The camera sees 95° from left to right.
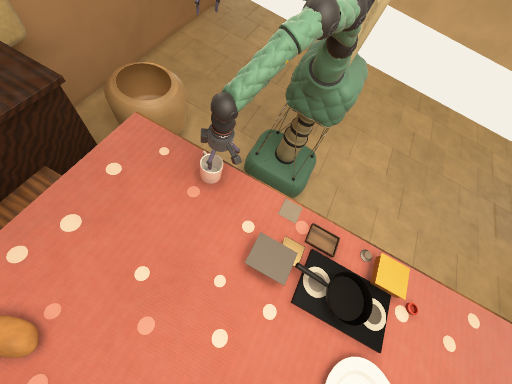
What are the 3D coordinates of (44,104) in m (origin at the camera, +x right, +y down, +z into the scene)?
(-0.904, -0.374, 1.008)

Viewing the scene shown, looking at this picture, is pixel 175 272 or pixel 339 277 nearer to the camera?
pixel 175 272

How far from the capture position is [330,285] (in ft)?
2.922

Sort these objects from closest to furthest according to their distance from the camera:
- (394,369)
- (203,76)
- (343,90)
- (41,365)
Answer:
(41,365)
(394,369)
(343,90)
(203,76)

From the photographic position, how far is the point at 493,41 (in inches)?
146.85

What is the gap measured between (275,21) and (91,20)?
7.170 ft

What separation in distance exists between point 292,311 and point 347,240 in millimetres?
382

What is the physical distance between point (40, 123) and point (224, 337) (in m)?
1.174

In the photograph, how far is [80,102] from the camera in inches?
74.91

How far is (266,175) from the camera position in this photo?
181.2 cm

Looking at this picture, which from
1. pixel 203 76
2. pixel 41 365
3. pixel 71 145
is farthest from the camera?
pixel 203 76

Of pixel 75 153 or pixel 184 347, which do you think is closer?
pixel 184 347

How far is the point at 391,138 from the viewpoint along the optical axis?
2536 millimetres

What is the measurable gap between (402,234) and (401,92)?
1933 mm

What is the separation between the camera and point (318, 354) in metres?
0.803

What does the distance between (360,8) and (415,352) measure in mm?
1187

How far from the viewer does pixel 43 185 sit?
111.8 centimetres

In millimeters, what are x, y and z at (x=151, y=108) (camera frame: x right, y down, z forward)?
(-698, -558, 1574)

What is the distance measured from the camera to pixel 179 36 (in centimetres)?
249.7

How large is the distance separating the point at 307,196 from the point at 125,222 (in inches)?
57.38

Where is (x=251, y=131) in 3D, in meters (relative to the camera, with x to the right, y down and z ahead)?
(-0.041, -0.554, 2.159)

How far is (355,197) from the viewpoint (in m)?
2.094

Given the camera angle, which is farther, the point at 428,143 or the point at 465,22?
the point at 465,22
